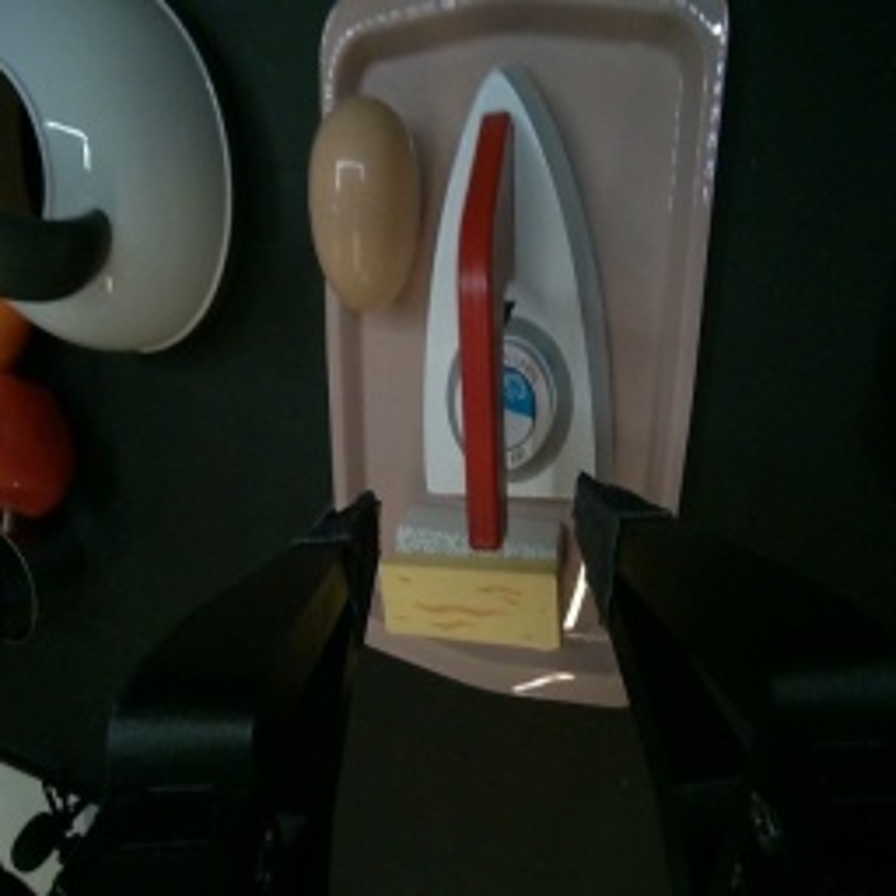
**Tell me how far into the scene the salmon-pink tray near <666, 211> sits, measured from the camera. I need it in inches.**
7.9 inches

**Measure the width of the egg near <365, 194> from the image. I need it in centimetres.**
4.0 centimetres

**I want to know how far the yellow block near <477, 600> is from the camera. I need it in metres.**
0.222 metres

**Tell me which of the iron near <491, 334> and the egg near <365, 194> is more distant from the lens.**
the egg

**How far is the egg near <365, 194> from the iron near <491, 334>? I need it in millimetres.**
74 millimetres

